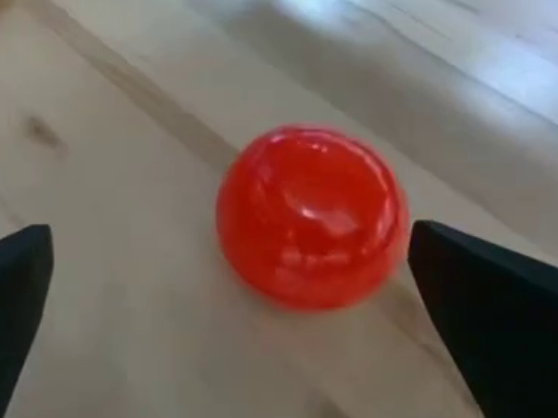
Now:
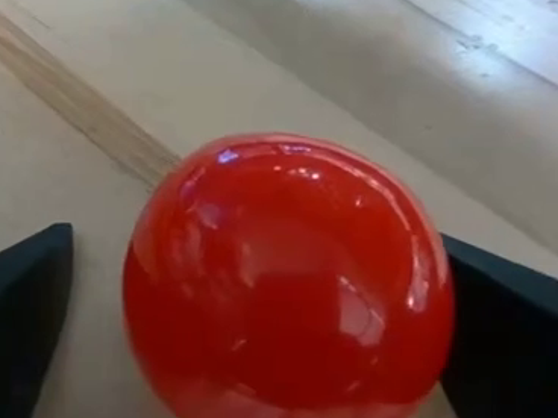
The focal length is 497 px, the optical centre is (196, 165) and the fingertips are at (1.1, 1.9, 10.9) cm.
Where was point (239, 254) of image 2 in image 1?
[279, 193]
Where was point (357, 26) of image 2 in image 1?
[364, 55]
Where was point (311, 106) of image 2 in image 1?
[328, 112]
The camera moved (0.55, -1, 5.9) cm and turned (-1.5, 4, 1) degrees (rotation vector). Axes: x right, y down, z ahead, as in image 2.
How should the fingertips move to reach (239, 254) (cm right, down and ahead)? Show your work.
Same point in image 1: (279, 193)
Lens distortion: small
With the camera's turn undone = (279, 193) rotated by (1.5, -4, -1) degrees = (244, 179)
Disparity in y = 179 - 254 = -75 px
Pixels from centre = 179 - 165 = 14 px
Depth = (focal length × move down - pixels from centre × move ahead) / disparity = (497 × (-1) - 14 × 5.9) / (-75) = (-497 - 82.6) / (-75) = -579.6 / (-75) = 7.7 cm
Right of the camera = (x - centre x) × depth / focal length = (239 - 196) × 7.7 / 497 = 0.7 cm
Down from the camera = (y - centre y) × depth / focal length = (254 - 165) × 7.7 / 497 = 1.4 cm
Offset = (right, down, depth) - fingertips = (0.7, 1.4, 7.7) - (1.1, 1.9, 10.9) = (-0.4, -0.5, -3.2) cm
Between the fingers? maybe
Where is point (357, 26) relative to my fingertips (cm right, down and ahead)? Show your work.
Same point in image 1: (364, 55)
Lens distortion: small
With the camera's turn undone = (364, 55) rotated by (1.5, -4, -1) degrees = (325, 41)
Disparity in x = 325 - 357 = -32 px
Pixels from centre = 325 - 196 = 129 px
Depth = (focal length × move right - pixels from centre × move ahead) / disparity = (497 × 0.55 - 129 × 5.9) / (-32) = (273.35 - 761.1) / (-32) = -487.75 / (-32) = 15.2 cm
Right of the camera = (x - centre x) × depth / focal length = (357 - 196) × 15.2 / 497 = 4.9 cm
Down from the camera = (y - centre y) × depth / focal length = (26 - 165) × 15.2 / 497 = -4.3 cm
Offset = (right, down, depth) - fingertips = (4.9, -4.3, 15.2) - (1.1, 1.9, 10.9) = (3.8, -6.2, 4.3) cm
Between the fingers? no
